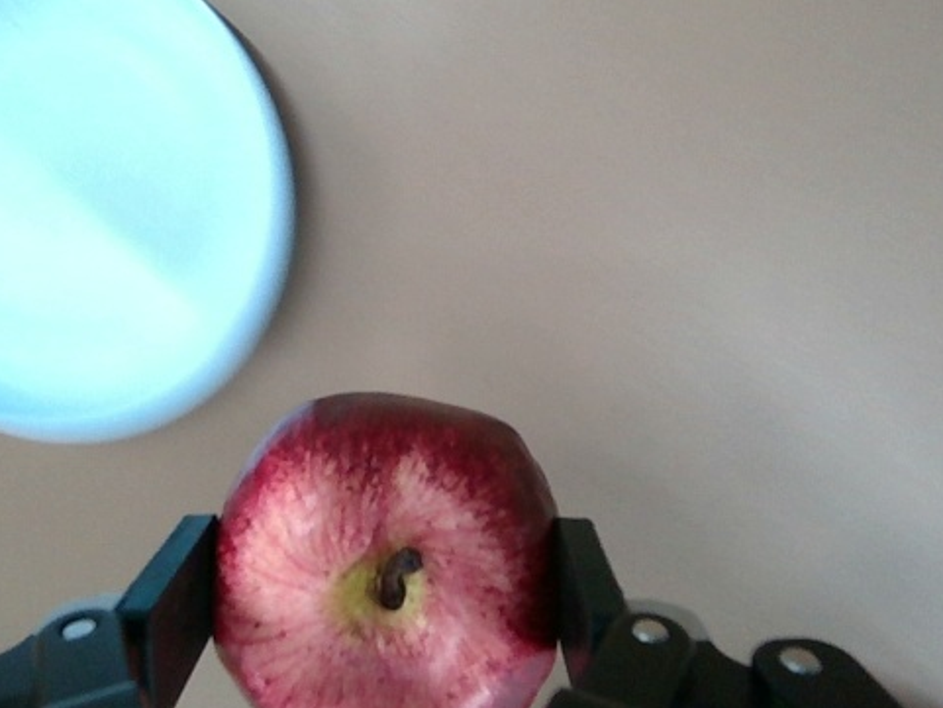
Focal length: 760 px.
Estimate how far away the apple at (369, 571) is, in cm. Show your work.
Real span ≈ 6.1 cm
Opposite edges: (218, 571), (551, 571)
Apparent span = 551 − 218 = 333 px
Depth = focal length × real span ÷ apparent span = 760 × 6.1 ÷ 333 = 13.9 cm
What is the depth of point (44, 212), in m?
0.310
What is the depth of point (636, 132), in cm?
29.6
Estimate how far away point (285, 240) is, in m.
0.305
